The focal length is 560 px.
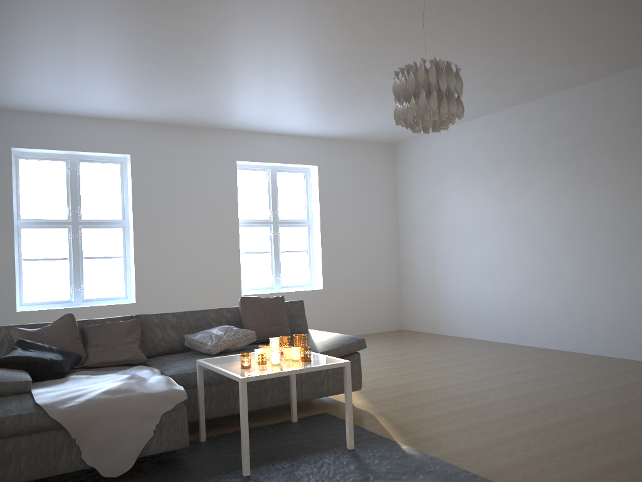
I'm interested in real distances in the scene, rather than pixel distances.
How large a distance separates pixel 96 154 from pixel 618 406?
18.6 ft

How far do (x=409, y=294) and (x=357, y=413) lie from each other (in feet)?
14.6

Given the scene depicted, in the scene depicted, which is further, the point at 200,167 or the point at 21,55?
the point at 200,167

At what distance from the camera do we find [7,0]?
3.47 meters

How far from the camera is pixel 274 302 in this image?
4.64 m

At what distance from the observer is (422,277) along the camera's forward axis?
7.96 m

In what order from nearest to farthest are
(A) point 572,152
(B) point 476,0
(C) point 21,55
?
(B) point 476,0, (C) point 21,55, (A) point 572,152

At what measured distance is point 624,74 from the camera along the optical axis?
17.6ft

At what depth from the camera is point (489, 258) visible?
689cm

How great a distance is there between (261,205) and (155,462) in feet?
15.7

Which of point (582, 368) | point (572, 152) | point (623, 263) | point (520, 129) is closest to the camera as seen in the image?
point (582, 368)

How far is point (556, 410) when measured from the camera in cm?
378

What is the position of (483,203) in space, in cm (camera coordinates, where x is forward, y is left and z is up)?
(694, -203, 58)

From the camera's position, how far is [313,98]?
5847 millimetres

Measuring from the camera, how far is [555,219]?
6.06 metres

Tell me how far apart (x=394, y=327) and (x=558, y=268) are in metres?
2.86

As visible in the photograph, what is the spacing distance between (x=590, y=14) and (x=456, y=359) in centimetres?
339

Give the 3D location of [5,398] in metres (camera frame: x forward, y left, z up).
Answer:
(2.85, 1.61, -0.76)

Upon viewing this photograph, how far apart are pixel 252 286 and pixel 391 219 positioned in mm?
2364

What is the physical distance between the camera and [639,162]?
17.3ft

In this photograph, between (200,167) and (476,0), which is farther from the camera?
(200,167)

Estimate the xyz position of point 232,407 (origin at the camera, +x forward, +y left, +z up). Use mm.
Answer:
(3666, 585, -1040)

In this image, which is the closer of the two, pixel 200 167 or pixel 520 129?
pixel 520 129
